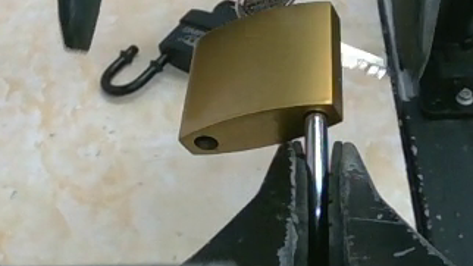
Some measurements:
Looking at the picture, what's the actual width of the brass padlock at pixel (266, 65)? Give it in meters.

0.037m.

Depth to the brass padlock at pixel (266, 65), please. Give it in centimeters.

13.8cm.

